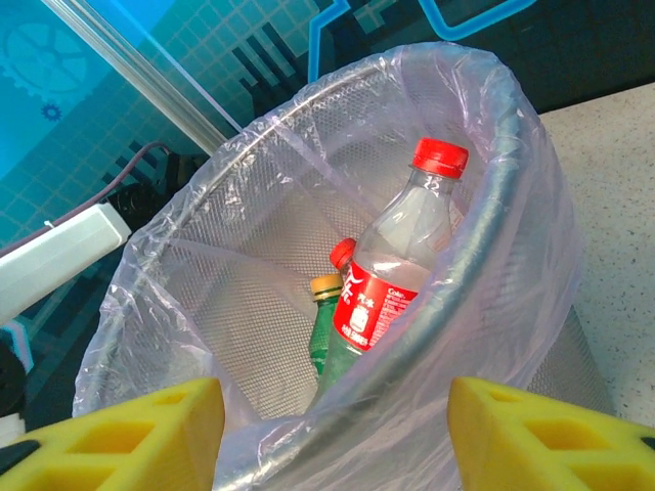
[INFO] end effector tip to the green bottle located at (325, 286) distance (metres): 0.259
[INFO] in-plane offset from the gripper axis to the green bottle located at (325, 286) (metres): 0.005 left and 0.113 down
